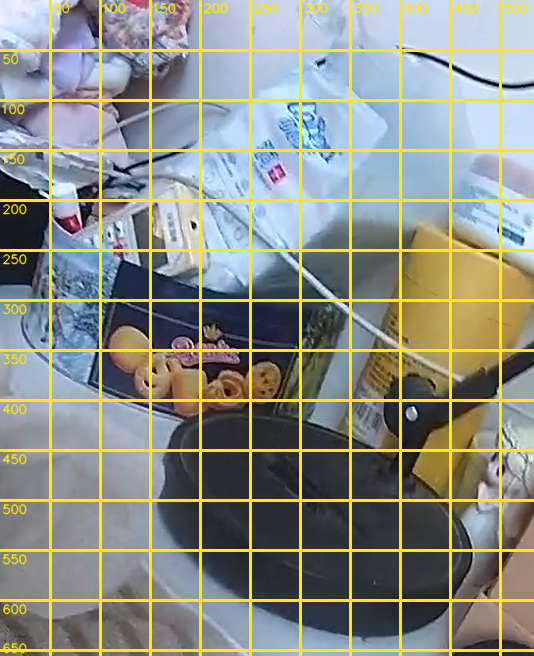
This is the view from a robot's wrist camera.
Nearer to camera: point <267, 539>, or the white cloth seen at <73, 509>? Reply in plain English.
Checking point <267, 539> against the white cloth seen at <73, 509>, the one with less depth is the white cloth seen at <73, 509>.
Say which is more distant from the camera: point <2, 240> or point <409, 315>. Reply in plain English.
Of point <2, 240> and point <409, 315>, the one farther from the camera is point <2, 240>.
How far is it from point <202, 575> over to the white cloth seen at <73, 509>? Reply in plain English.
The vector from point <202, 575> to the white cloth seen at <73, 509> has a length of 175 mm.
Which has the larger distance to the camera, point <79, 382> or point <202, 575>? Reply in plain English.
Of point <79, 382> and point <202, 575>, the camera is farther from point <79, 382>.
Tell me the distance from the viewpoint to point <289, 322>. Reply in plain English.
Relative to the camera, point <289, 322> sits at a depth of 445 mm.
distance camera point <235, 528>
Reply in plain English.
Measured from the camera, point <235, 528> is 289 mm away.
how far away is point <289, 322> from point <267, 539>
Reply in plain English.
The direct distance between point <267, 539> and point <289, 322> works out to 179 mm.
